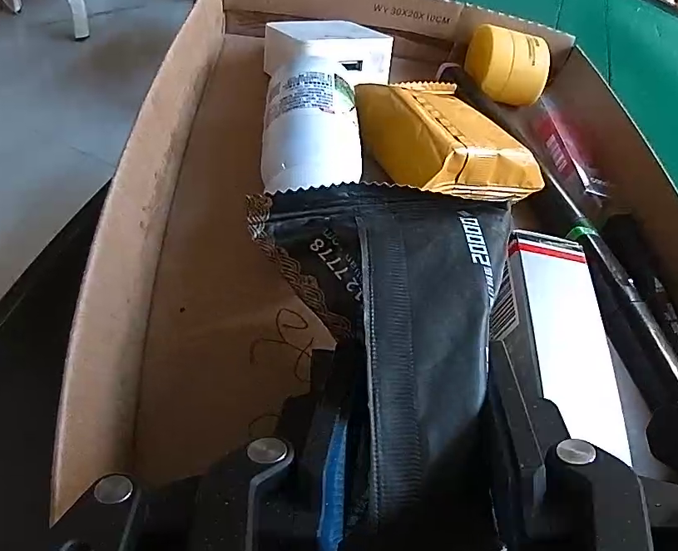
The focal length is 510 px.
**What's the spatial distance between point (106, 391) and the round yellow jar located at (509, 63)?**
Around 21.8 cm, point to point.

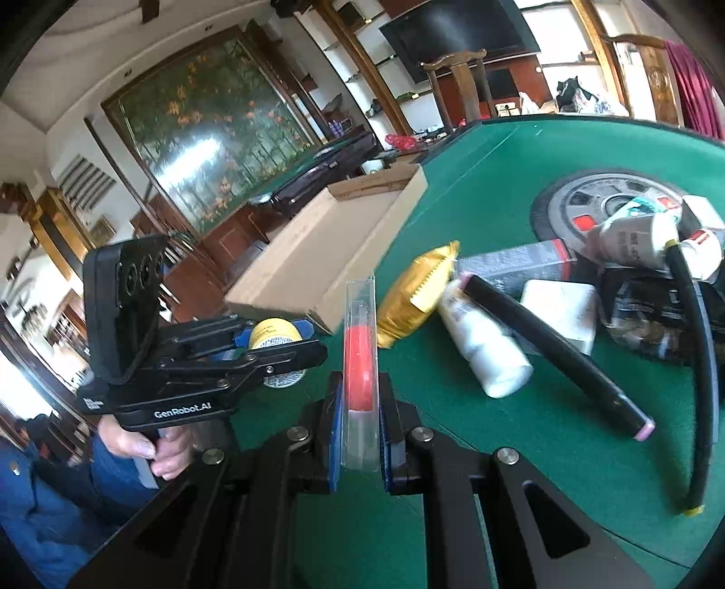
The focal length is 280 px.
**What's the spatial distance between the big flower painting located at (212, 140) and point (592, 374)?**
Around 340.6 cm, point to point.

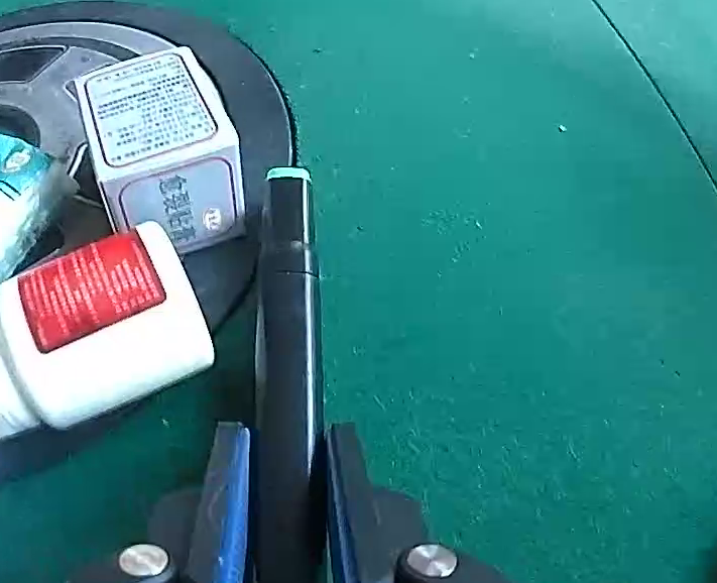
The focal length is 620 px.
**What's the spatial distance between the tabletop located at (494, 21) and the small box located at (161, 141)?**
Around 17.4 cm, point to point.

